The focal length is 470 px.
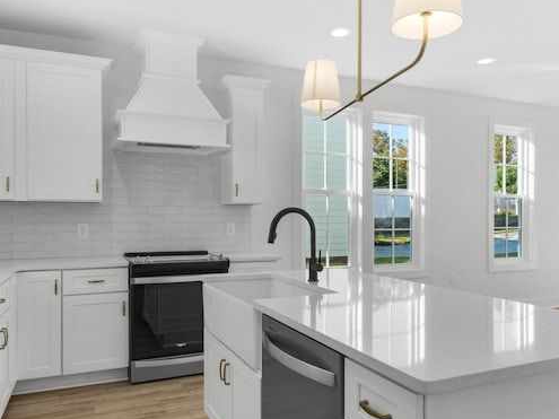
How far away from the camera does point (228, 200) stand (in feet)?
13.8

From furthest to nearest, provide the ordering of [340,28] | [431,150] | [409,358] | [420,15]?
1. [431,150]
2. [340,28]
3. [420,15]
4. [409,358]

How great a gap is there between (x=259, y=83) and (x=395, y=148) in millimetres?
2035

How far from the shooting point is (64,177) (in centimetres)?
349

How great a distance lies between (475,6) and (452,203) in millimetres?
2766

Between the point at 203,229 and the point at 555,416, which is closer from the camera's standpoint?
the point at 555,416

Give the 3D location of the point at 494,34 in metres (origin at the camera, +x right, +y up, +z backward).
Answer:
(1.74, 1.42, -3.83)

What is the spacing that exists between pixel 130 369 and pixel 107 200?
1419 mm

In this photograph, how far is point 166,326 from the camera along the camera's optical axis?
3461 millimetres

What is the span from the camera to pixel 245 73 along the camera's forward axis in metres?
4.53

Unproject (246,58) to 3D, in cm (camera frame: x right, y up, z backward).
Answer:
(-30, 141, -439)

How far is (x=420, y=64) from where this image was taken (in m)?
4.65

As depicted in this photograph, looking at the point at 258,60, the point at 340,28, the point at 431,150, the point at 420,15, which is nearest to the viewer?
the point at 420,15

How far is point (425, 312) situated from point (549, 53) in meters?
3.81

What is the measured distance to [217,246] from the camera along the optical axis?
4.34 m

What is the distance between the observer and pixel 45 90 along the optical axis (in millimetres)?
3438

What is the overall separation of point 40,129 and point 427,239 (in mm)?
4119

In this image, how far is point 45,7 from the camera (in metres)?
3.34

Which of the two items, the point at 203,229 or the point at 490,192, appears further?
the point at 490,192

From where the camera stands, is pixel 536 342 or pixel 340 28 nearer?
pixel 536 342

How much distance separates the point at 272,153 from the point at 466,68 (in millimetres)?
2129

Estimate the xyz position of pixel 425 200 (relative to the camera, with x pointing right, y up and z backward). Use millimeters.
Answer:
(1698, 104, -5459)

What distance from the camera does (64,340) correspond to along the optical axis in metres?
3.26
